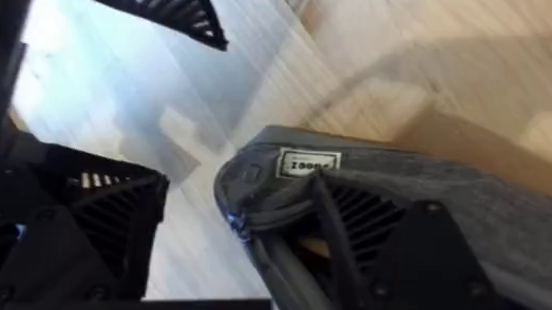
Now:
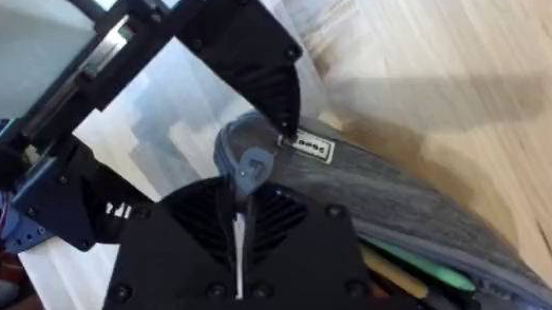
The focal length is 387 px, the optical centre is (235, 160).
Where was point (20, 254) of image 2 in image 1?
hidden
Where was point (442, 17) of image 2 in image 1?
out of view
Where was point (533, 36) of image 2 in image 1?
out of view
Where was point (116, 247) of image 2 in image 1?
hidden
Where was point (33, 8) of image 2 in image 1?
out of view
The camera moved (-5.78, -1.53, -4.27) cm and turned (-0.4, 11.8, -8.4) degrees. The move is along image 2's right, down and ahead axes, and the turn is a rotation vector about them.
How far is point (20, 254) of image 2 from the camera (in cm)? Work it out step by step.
Match in image 1: hidden, so can't triangulate
Depth by eye ≈ 42.1 cm
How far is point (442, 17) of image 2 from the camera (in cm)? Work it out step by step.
Match in image 1: out of view, so can't triangulate
Depth by eye ≈ 27.4 cm
